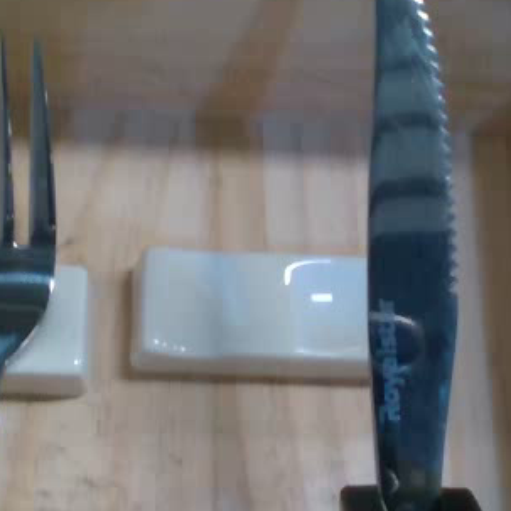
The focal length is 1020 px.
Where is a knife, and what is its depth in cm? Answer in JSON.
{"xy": [414, 297], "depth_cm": 17.9}
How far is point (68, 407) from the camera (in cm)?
26.9
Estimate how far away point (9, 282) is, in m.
0.254
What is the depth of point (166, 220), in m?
0.290
